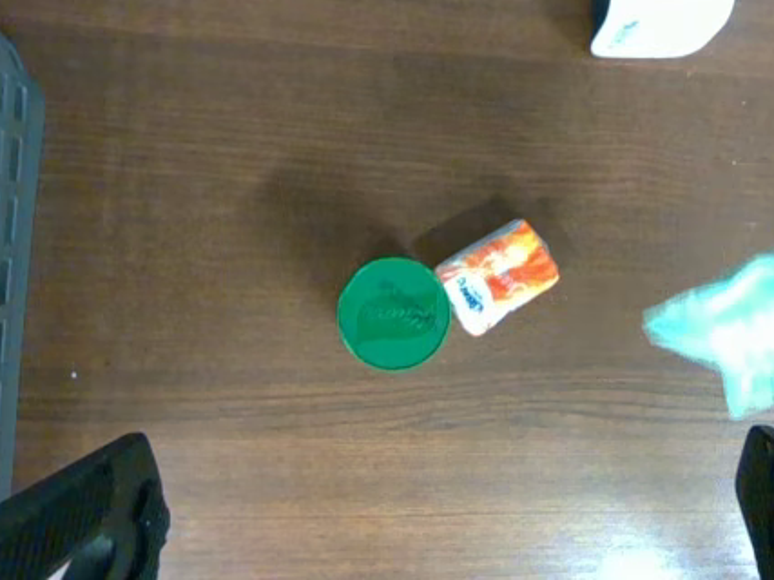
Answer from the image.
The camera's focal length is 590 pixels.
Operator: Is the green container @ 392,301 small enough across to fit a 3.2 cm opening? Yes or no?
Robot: No
